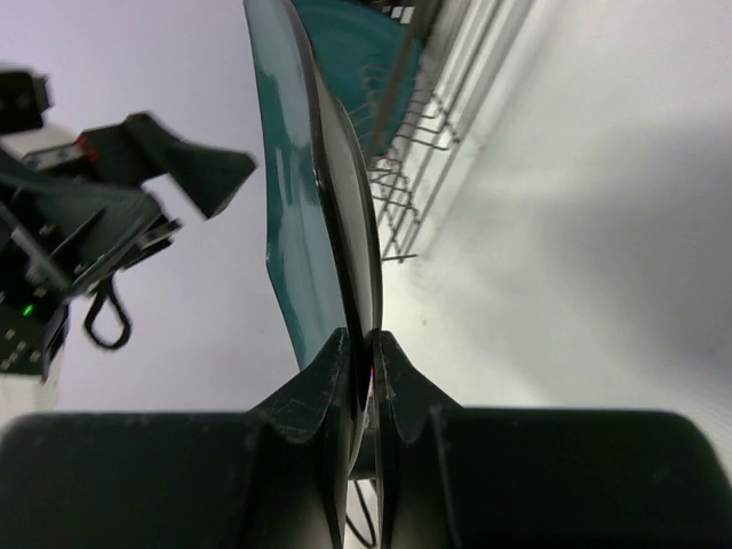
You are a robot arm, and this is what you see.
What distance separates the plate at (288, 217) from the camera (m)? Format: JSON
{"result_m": 0.194}
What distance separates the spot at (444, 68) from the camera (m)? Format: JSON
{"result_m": 0.511}
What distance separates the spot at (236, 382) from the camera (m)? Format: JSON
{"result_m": 0.806}
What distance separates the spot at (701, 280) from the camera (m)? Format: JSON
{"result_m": 0.220}
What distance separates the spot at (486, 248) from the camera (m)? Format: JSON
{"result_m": 0.409}
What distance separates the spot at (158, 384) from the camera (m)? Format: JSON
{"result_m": 0.769}
